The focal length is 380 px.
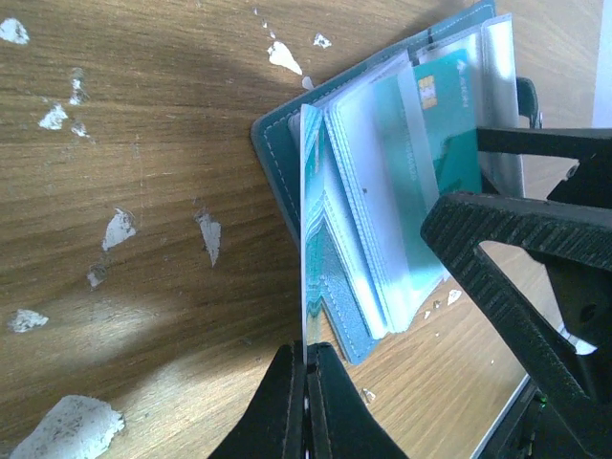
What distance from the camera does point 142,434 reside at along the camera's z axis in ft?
0.312

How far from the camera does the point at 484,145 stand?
0.164 metres

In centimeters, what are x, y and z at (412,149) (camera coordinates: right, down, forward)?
(3.9, -3.0, 13.6)

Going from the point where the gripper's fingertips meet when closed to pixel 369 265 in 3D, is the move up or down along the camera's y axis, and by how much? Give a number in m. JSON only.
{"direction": "up", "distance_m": 0.023}

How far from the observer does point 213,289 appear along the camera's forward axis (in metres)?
0.106

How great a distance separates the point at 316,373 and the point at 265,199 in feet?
0.181

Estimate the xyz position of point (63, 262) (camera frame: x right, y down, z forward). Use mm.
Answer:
(-51, 6, 79)

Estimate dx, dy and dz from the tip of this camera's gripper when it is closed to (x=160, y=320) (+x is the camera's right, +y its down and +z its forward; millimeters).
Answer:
(-38, -12, 0)

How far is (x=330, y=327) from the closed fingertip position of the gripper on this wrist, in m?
0.045

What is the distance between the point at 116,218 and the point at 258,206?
1.61 inches

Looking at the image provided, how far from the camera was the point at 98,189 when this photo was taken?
0.082 meters

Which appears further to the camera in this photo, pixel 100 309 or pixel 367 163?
pixel 367 163

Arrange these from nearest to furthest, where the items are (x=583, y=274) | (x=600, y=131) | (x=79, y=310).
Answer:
1. (x=79, y=310)
2. (x=583, y=274)
3. (x=600, y=131)

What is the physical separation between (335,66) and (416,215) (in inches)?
2.43

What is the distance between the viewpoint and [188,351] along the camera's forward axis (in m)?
0.102

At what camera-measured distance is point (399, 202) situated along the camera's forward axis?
5.33 inches

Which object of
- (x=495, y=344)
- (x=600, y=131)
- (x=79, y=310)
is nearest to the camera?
(x=79, y=310)

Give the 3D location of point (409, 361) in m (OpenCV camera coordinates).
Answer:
(0.054, 0.066, 0.193)

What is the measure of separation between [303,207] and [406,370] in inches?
5.07

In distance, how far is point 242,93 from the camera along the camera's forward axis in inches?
4.15

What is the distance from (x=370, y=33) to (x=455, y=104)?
0.043m

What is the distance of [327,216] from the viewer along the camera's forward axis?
4.82 inches

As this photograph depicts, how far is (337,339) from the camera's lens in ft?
0.468

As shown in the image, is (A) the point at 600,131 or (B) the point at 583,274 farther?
(A) the point at 600,131

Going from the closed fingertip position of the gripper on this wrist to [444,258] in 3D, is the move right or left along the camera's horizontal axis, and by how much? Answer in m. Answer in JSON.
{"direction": "right", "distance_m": 0.039}

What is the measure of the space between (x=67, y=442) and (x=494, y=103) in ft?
0.626
